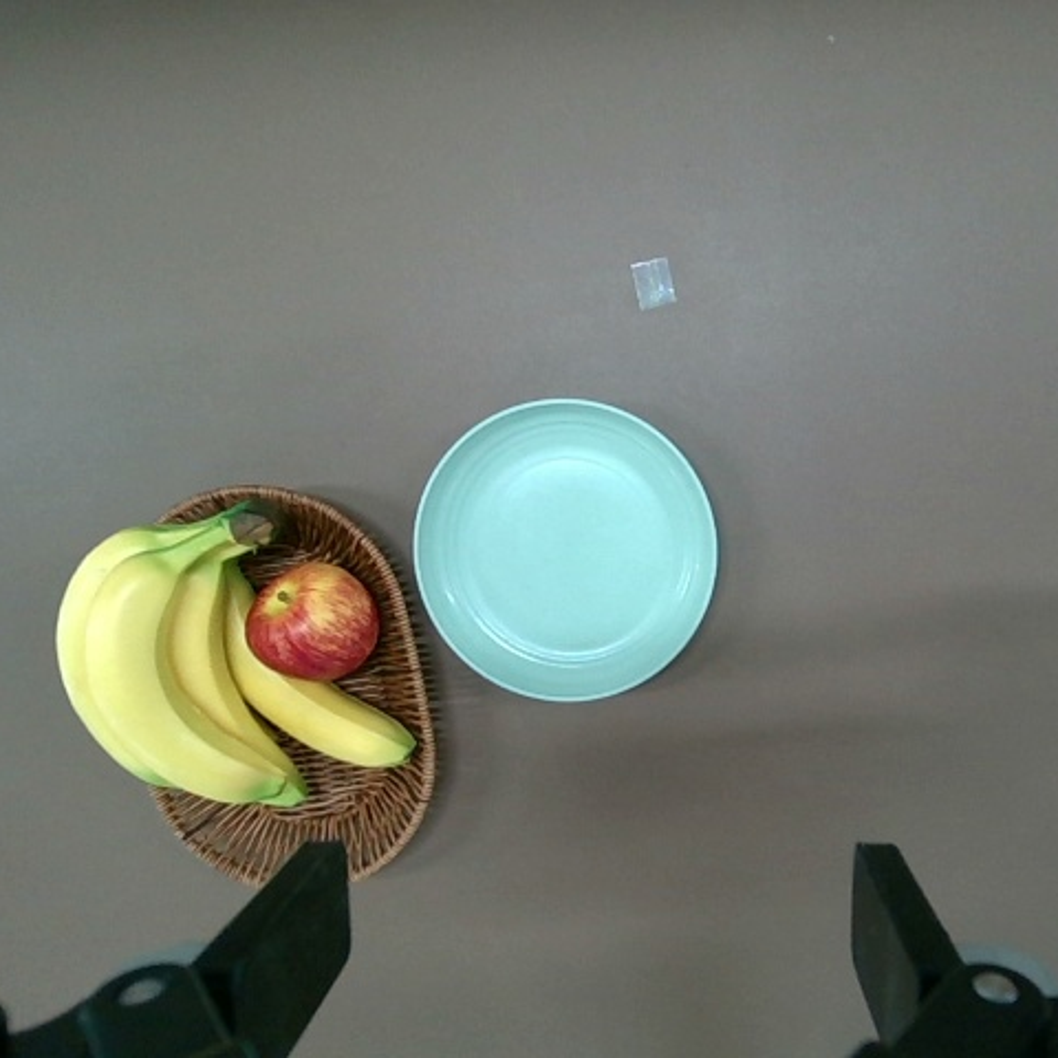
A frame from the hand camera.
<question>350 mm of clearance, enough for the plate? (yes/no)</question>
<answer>Yes.</answer>
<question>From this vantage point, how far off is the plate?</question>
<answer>Around 569 mm.</answer>
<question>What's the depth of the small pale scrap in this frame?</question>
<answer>Around 554 mm.</answer>
